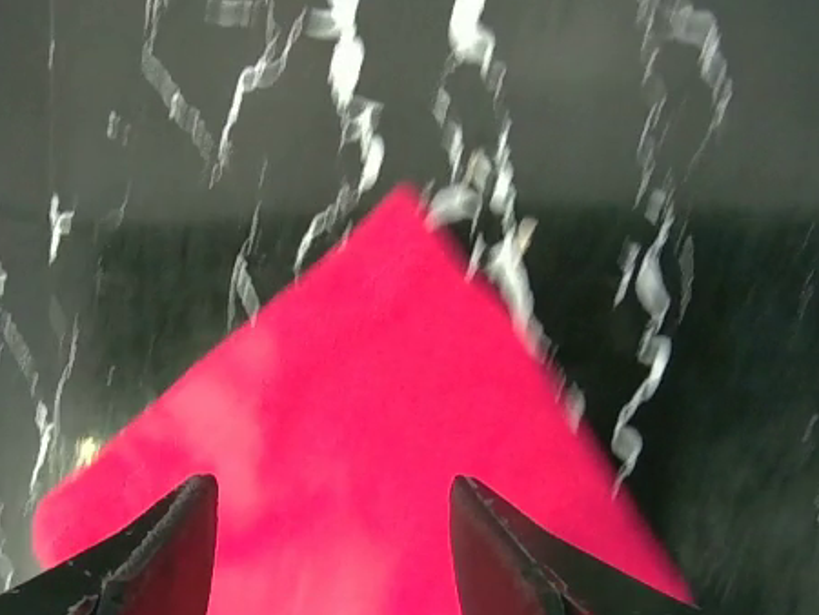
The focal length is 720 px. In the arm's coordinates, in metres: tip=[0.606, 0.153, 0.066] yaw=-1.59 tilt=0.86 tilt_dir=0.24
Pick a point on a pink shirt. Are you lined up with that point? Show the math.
Pink shirt: at (366, 357)
Spot straight below the gripper: (383, 463)
Error right in the image ≈ -0.005 m
Error up in the image ≈ 0.029 m
Image right, in the arm's axes = (cos(yaw), sin(yaw)) = (cos(-1.59), sin(-1.59)) = (-0.019, -1.000)
Image up, in the arm's axes = (-sin(yaw), cos(yaw)) = (1.000, -0.019)
Move = error right × image right + error up × image up = -0.005 × (-0.019, -1.000) + 0.029 × (1.000, -0.019) = (0.029, 0.004) m
New position = tip + move = (0.606, 0.153) + (0.029, 0.004) = (0.635, 0.157) m
Distance to move = √(0.029² + 0.004²) = 0.029 m
Lined up (within 0.02 m)? 0.029 ≥ 0.02, so no
